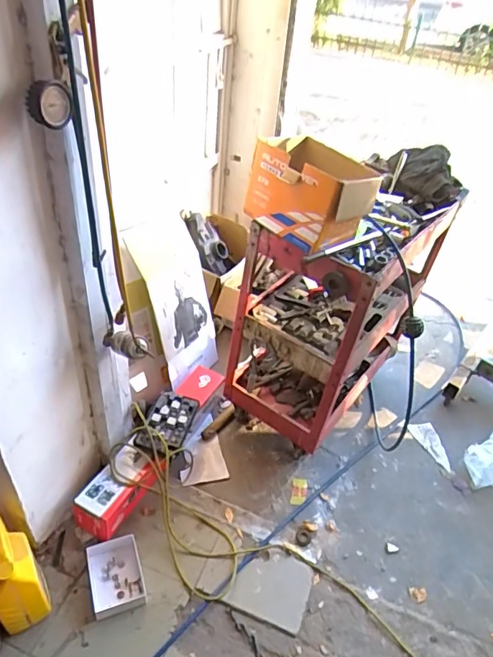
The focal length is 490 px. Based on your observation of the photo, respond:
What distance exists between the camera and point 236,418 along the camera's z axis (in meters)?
1.827

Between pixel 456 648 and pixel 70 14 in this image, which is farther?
pixel 456 648

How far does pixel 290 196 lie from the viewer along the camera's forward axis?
1.220 m

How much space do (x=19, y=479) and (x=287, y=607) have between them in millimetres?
790

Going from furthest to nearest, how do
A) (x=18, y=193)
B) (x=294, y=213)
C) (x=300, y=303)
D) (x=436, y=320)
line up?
(x=436, y=320) > (x=300, y=303) > (x=294, y=213) > (x=18, y=193)

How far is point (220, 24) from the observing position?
1.976 metres

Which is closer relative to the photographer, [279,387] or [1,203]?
[1,203]

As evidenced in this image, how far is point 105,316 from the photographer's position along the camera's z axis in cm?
118.3

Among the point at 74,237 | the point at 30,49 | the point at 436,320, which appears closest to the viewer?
the point at 30,49

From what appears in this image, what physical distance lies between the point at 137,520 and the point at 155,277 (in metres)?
0.787

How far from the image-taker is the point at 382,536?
1.545 m

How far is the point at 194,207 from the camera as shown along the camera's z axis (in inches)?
90.09

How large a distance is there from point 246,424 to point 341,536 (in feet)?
1.672

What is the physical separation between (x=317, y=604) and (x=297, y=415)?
23.08 inches

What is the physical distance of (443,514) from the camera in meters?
1.625

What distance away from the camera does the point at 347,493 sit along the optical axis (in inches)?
65.29

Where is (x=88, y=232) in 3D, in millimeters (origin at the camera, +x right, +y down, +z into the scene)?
(-346, -209, 1069)

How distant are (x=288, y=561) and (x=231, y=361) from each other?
0.640 metres

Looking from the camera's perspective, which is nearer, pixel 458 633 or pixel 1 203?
pixel 1 203

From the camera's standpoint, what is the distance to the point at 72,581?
134.8 centimetres

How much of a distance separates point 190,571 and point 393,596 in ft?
1.927

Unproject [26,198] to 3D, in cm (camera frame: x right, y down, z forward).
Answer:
(-41.9, -24.7, 93.5)

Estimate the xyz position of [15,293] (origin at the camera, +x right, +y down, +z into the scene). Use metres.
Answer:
(-0.459, -0.069, 0.975)
